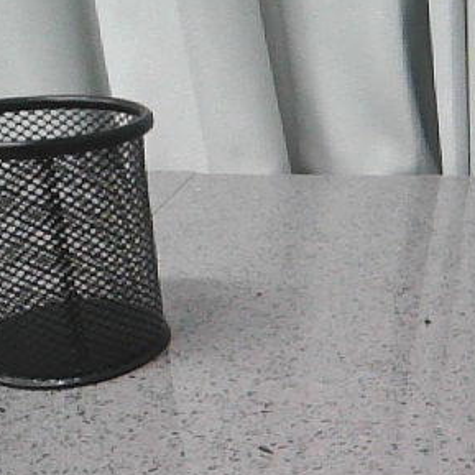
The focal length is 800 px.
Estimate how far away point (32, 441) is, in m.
0.287
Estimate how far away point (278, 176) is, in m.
0.590
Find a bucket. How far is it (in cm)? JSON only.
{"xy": [50, 239], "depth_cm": 29.9}
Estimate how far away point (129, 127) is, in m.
0.297
